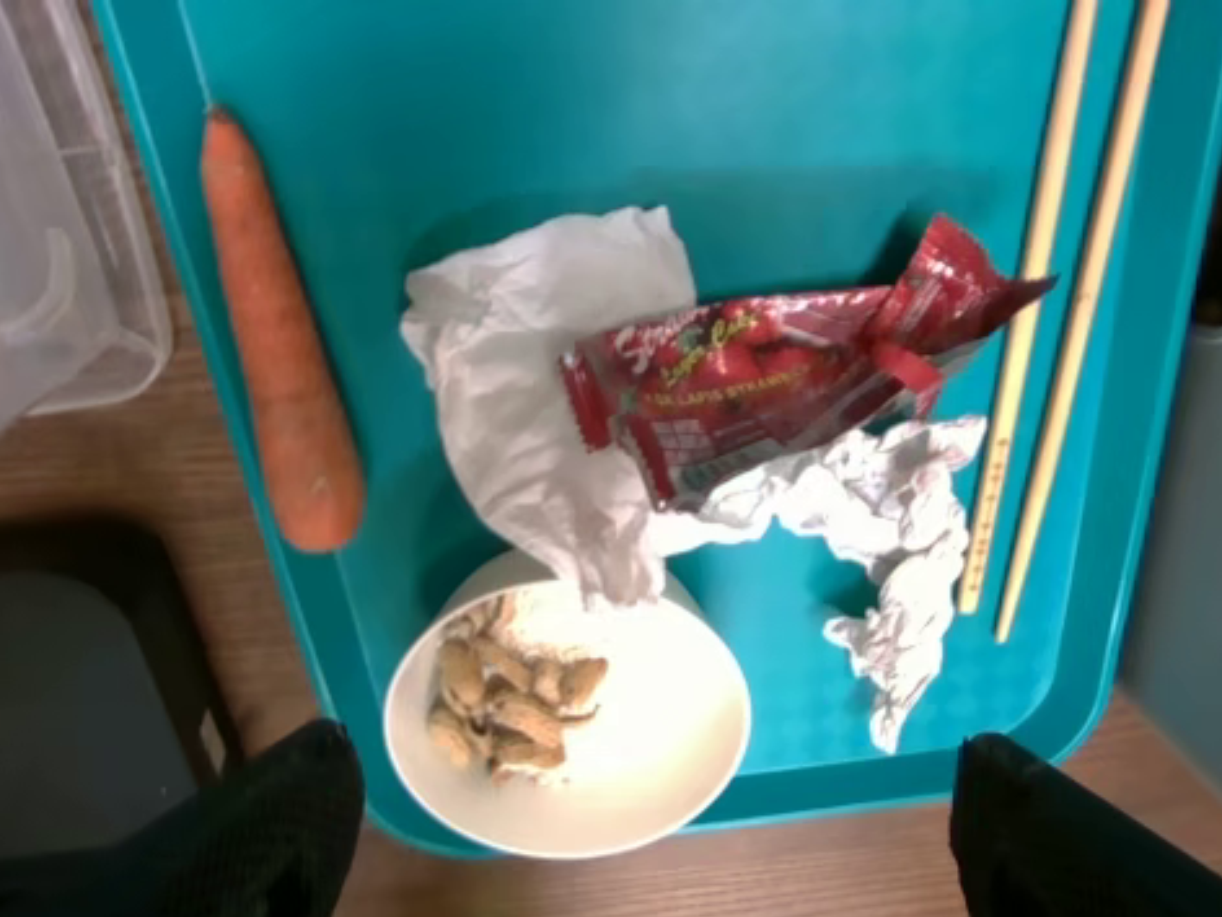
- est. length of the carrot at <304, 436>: 125 millimeters.
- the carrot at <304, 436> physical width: 22 millimeters.
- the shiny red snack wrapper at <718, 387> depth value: 238 millimeters.
